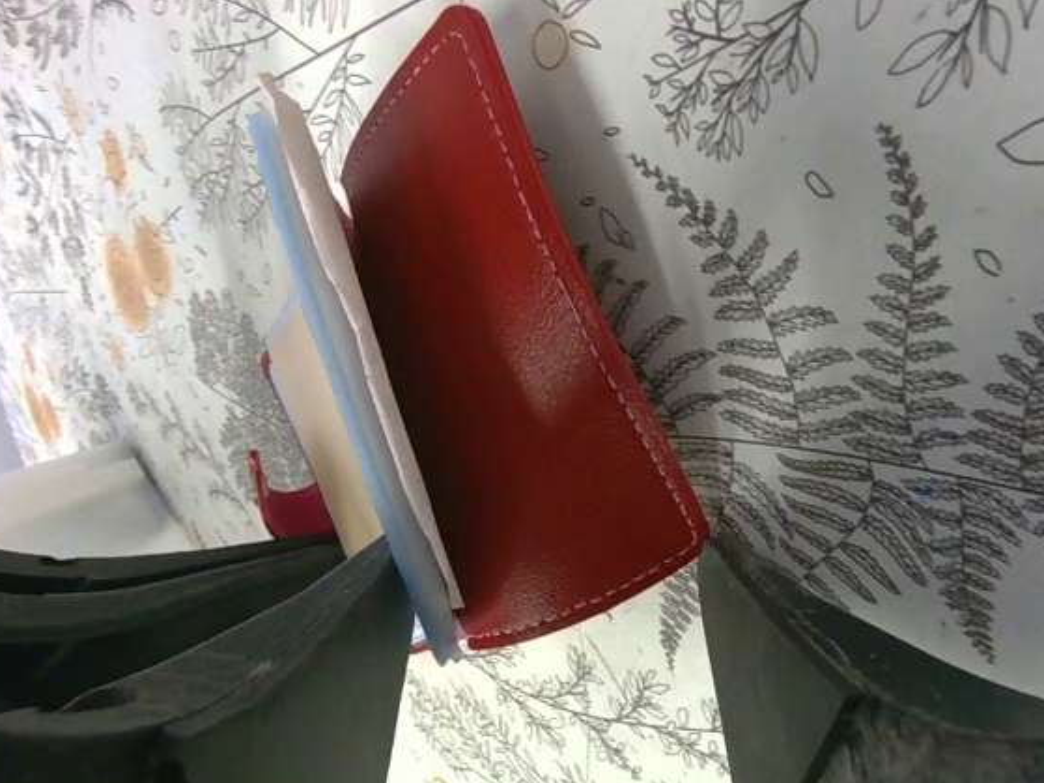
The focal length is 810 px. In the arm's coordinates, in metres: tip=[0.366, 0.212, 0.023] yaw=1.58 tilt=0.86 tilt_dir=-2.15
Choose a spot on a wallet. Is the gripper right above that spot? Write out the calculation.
Wallet: pixel (570, 518)
Going straight down, the gripper lands at: (559, 551)
Gap right in the image ~ 0.009 m
Gap up in the image ~ 0.013 m
Image right, in the arm's axes = (cos(yaw), sin(yaw)) = (cos(1.58), sin(1.58)) = (-0.009, 1.000)
Image up, in the arm's axes = (-sin(yaw), cos(yaw)) = (-1.000, -0.009)
Move = gap right * image right + gap up * image up = 0.009 * (-0.009, 1.000) + 0.013 * (-1.000, -0.009) = (-0.013, 0.009) m
New position = tip + move = (0.366, 0.212) + (-0.013, 0.009) = (0.353, 0.221) m
Length of the move = sqrt((-0.013)**2 + 0.009**2) = 0.016 m
Lined up (within 0.02 m)? 0.016 < 0.02, so yes
